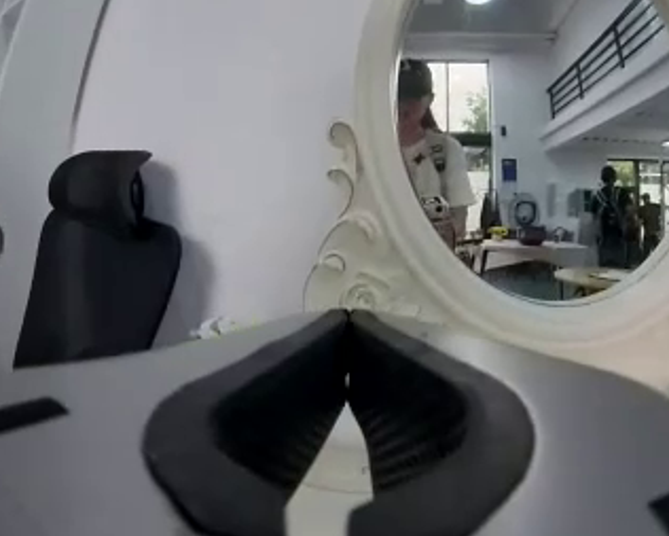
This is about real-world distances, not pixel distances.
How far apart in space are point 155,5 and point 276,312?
0.831 metres

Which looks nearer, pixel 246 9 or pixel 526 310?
pixel 526 310

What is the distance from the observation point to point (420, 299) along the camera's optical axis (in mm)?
397

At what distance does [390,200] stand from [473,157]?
12.2cm

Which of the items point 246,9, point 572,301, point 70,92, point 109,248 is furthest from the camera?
point 70,92

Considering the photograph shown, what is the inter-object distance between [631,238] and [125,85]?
3.539 feet

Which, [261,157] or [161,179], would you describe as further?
[161,179]

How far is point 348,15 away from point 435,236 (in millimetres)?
402

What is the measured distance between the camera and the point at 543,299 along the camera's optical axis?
0.359m

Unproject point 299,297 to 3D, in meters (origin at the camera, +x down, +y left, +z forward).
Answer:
(0.049, 0.057, 0.541)

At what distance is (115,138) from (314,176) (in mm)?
589

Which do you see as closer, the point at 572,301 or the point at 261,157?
the point at 572,301

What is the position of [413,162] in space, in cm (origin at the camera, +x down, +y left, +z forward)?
(-13.0, -10.1, 37.7)

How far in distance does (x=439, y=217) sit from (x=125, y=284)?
551 mm

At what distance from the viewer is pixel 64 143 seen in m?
0.755

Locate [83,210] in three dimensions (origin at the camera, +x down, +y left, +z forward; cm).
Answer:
(-8.9, 55.9, 61.4)

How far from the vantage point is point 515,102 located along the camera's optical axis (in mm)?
336

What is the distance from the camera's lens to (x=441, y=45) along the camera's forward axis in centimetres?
34.5

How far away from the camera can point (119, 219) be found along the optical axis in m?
0.547

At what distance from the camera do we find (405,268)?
0.393 meters

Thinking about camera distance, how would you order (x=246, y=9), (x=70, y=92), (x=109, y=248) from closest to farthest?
(x=246, y=9) → (x=109, y=248) → (x=70, y=92)

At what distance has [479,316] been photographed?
0.367 meters

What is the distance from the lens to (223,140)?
0.557 metres
